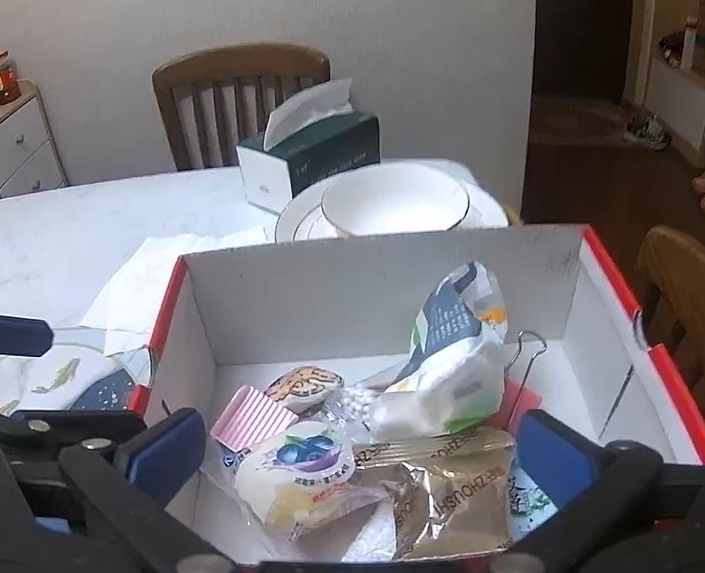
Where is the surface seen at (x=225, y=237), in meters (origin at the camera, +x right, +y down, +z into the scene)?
(-0.134, -0.051, 0.548)

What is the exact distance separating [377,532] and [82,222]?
21.23 inches

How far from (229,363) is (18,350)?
0.211 m

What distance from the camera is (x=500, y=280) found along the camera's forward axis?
36.2 centimetres

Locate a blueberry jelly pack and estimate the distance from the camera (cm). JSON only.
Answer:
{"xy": [304, 468], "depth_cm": 25.9}

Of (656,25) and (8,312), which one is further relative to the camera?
(656,25)

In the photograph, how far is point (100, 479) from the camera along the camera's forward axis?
74mm

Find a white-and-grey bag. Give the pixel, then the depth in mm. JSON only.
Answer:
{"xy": [454, 361], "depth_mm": 256}

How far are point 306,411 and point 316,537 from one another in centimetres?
8.4

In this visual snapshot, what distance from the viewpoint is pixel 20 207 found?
0.671 meters

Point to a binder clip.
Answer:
(525, 368)

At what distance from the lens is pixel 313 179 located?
0.554 metres

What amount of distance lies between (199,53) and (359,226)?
932 mm

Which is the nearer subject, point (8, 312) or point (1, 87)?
point (8, 312)

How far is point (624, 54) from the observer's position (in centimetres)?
257.3

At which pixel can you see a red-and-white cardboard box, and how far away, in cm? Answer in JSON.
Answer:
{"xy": [376, 289], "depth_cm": 36.5}

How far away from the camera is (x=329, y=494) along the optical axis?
260 millimetres

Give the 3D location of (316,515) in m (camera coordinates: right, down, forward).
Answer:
(-0.019, 0.119, 0.258)

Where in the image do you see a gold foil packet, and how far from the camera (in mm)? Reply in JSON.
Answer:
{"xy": [447, 489], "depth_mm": 230}

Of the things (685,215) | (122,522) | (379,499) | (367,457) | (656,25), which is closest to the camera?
(122,522)

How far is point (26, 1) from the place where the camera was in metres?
1.025

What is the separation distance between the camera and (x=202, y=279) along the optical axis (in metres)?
0.354
